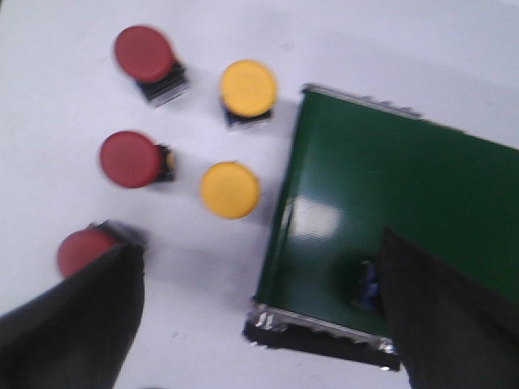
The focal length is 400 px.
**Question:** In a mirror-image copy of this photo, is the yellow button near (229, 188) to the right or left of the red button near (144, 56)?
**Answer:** Left

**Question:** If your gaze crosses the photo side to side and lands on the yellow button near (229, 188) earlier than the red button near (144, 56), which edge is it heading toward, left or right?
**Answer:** Left

